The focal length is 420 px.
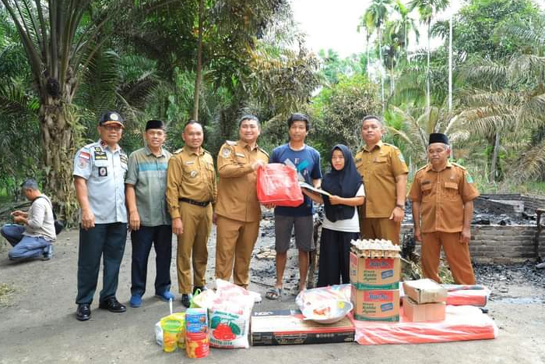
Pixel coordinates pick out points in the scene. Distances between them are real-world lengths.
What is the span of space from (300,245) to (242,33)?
5008 mm

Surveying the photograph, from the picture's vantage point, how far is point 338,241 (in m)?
3.97

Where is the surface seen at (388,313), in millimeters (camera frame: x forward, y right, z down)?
(3327, 929, 1057)

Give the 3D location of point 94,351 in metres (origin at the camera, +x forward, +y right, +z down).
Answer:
(3.13, -1.34, 1.27)

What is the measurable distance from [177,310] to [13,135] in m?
9.44

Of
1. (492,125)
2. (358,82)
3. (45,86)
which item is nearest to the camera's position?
(45,86)

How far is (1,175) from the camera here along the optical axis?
10.7 m

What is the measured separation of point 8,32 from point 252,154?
8.80 m

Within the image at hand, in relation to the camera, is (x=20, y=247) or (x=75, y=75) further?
(x=75, y=75)

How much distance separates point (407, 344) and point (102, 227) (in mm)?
2742

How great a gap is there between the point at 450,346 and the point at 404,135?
12354 mm

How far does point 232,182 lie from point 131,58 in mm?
9675

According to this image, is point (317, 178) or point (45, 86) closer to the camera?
point (317, 178)

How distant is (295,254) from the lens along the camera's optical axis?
6752mm

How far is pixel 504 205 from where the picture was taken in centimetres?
971

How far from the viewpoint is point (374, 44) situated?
3329 centimetres

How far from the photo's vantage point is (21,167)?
1157 cm

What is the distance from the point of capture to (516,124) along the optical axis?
15.0m

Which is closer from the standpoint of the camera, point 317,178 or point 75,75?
point 317,178

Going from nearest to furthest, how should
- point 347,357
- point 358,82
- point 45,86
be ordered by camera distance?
point 347,357 < point 45,86 < point 358,82

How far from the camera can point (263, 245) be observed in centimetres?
764

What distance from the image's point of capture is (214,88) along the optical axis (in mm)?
9687

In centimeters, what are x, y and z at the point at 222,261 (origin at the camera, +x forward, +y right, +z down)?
(404, -49, 77)
